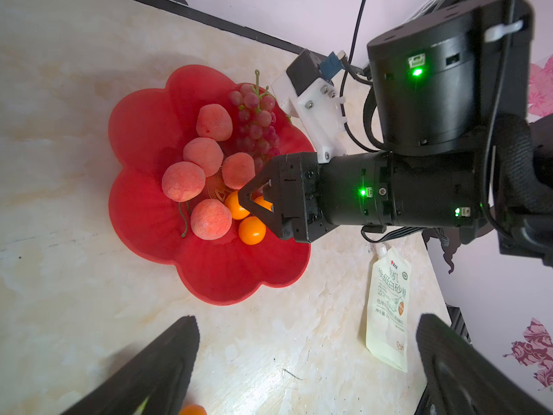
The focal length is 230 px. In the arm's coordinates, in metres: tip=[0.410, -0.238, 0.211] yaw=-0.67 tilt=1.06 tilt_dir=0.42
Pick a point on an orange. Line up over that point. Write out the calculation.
Orange: at (252, 228)
Going straight down, the gripper lands at: (177, 318)
Error right in the image ≈ 0.058 m
Error up in the image ≈ 0.091 m
Image right, in the arm's axes = (cos(yaw), sin(yaw)) = (cos(-0.67), sin(-0.67)) = (0.784, -0.621)
Image up, in the arm's axes = (-sin(yaw), cos(yaw)) = (0.621, 0.784)
Move = error right × image right + error up × image up = 0.058 × (0.784, -0.621) + 0.091 × (0.621, 0.784) = (0.102, 0.035) m
Goal = tip + move = (0.410, -0.238) + (0.102, 0.035) = (0.512, -0.203) m
Length of the move = √(0.102² + 0.035²) = 0.108 m
Already lined up (within 0.02 m)? 0.108 ≥ 0.02, so no
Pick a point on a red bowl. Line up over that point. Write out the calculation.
Red bowl: at (223, 267)
Going straight down, the gripper lands at: (177, 318)
Error right in the image ≈ 0.031 m
Error up in the image ≈ 0.046 m
Image right, in the arm's axes = (cos(yaw), sin(yaw)) = (cos(-0.67), sin(-0.67)) = (0.784, -0.621)
Image up, in the arm's axes = (-sin(yaw), cos(yaw)) = (0.621, 0.784)
Move = error right × image right + error up × image up = 0.031 × (0.784, -0.621) + 0.046 × (0.621, 0.784) = (0.053, 0.017) m
Goal = tip + move = (0.410, -0.238) + (0.053, 0.017) = (0.463, -0.221) m
Length of the move = √(0.053² + 0.017²) = 0.056 m
Already lined up (within 0.02 m)? 0.056 ≥ 0.02, so no
